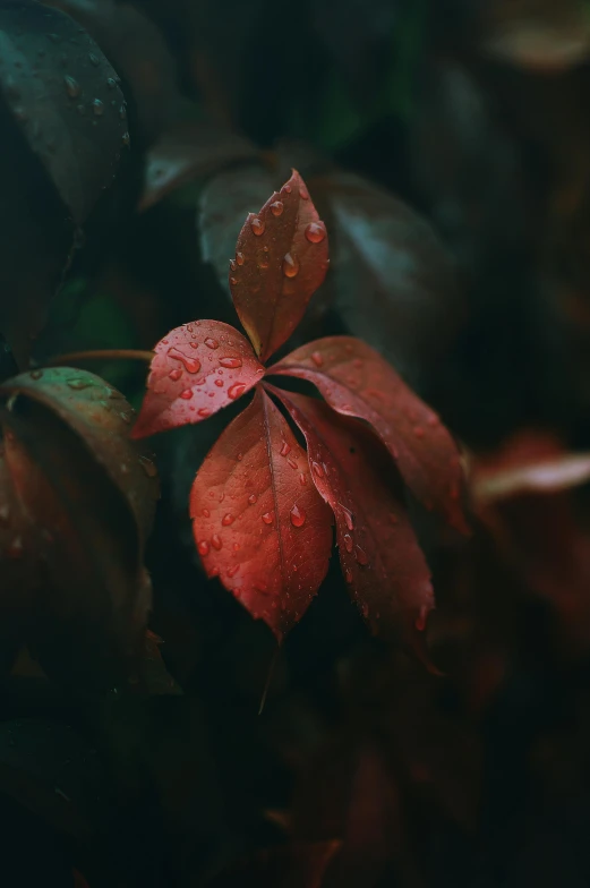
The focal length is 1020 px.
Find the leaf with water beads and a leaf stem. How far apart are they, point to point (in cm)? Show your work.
Leaf with water beads: pixel (366, 520), depth ≈ 20.0 cm
Leaf stem: pixel (101, 356), depth ≈ 21.2 cm
Difference across the image ≈ 6.4 cm
Depth difference = 21.2 - 20.0 = 1.2 cm
Straight-line distance = sqrt(difference across the image^2 + depth difference^2) = sqrt(6.4^2 + 1.2^2) = 6.5 cm
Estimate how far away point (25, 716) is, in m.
0.20
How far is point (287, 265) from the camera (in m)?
0.20
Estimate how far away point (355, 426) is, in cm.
21.0
